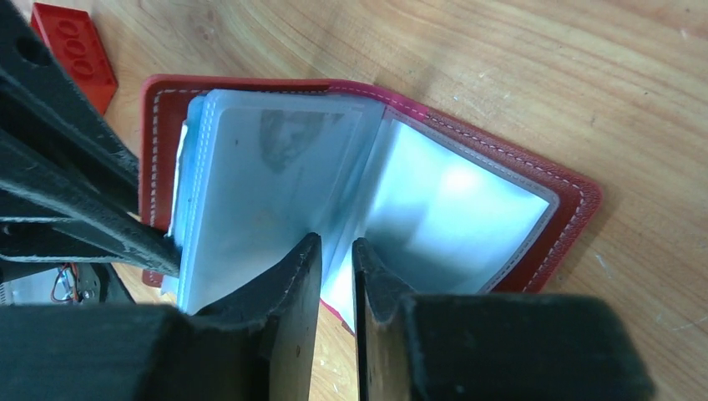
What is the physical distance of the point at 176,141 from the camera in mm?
108

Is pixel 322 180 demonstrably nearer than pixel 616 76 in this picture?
No

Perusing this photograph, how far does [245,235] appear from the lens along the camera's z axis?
122 millimetres

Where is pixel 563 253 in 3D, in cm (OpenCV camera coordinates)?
(6.3, 1.6, 10.6)

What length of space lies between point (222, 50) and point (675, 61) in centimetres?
18.1

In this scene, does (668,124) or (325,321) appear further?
(325,321)

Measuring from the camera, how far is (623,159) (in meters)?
0.094

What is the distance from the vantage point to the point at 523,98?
0.106 m

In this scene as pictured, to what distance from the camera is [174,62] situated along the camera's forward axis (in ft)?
0.704

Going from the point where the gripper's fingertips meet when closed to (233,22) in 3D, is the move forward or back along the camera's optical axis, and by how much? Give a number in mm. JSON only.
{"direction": "forward", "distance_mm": 27}

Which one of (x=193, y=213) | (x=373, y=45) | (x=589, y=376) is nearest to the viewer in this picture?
(x=589, y=376)

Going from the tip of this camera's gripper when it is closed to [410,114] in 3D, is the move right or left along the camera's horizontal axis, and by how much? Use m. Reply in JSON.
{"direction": "right", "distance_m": 0.027}

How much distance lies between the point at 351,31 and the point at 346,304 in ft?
0.370

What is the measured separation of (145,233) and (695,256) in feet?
0.523

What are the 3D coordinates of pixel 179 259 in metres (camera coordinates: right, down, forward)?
(-0.060, 0.022, 0.126)

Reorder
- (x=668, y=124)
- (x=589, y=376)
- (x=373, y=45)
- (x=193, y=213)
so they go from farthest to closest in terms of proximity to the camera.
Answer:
(x=373, y=45) > (x=193, y=213) > (x=668, y=124) > (x=589, y=376)

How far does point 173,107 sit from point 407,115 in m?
0.075

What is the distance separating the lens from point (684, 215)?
0.089 metres

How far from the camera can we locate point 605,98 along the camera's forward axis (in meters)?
0.094

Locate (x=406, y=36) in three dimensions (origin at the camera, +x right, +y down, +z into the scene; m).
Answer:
(0.019, -0.056, 0.124)

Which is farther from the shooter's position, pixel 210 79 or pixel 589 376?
pixel 210 79

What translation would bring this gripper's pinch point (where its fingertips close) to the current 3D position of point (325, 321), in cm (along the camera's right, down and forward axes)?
(-0.7, 4.3, 3.0)

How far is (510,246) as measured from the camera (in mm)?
108

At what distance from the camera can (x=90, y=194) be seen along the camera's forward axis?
11.4cm

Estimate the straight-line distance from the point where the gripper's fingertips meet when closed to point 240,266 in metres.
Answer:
0.040

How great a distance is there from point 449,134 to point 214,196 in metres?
0.078

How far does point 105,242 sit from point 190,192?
4.3 cm
